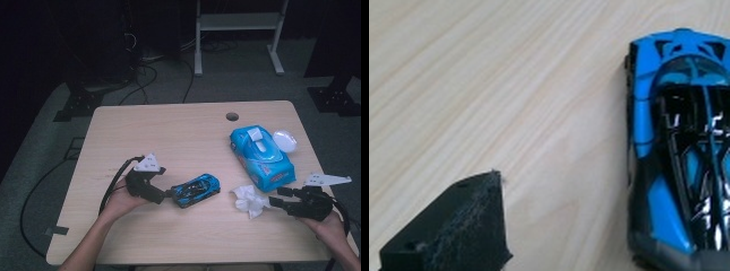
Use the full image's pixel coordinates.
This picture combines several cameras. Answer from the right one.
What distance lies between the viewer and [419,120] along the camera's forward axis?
0.727ft

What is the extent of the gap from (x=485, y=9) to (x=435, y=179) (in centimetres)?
13.0

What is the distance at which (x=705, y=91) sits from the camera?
0.17m

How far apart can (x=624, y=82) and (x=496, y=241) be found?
148mm

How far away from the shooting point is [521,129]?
0.21 metres

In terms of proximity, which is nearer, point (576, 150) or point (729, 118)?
point (729, 118)

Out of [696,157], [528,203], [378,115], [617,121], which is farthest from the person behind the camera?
[378,115]

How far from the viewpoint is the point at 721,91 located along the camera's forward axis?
0.17 metres

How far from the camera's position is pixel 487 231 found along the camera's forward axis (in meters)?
0.09

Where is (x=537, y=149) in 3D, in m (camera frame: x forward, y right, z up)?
(0.200, -0.006, -0.007)

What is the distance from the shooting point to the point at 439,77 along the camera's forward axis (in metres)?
0.24

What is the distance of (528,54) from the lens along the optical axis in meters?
0.24

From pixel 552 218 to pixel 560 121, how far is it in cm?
5.5

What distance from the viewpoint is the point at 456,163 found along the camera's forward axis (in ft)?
0.66

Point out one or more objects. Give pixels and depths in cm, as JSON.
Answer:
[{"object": "car", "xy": [702, 157], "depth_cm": 14.7}]

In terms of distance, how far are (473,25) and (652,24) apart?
11.5 cm

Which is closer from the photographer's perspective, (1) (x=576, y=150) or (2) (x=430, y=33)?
(1) (x=576, y=150)

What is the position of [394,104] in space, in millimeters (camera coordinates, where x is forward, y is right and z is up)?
(231, -83, 16)
